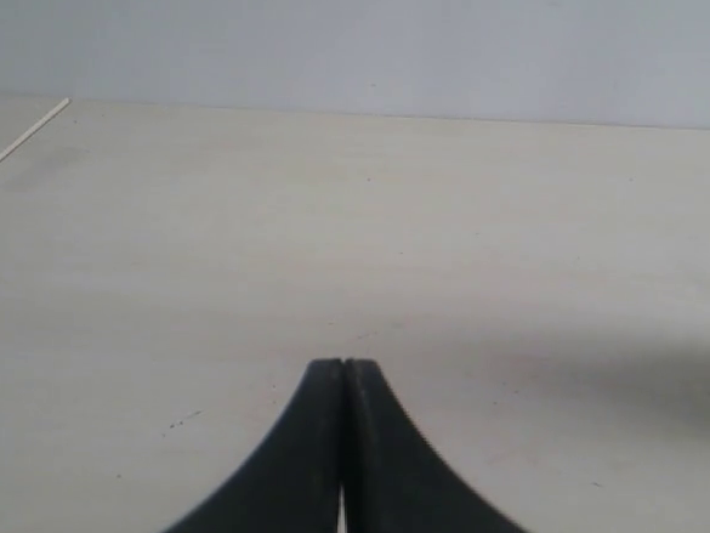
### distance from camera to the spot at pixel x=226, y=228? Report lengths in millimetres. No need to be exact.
462

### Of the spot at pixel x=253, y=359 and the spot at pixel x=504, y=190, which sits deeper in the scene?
spot at pixel x=504, y=190

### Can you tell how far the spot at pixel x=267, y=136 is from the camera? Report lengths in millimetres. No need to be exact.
595

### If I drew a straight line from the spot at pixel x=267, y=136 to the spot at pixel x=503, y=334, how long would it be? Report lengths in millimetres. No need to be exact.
330

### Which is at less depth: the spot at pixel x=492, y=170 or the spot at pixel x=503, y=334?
spot at pixel x=503, y=334

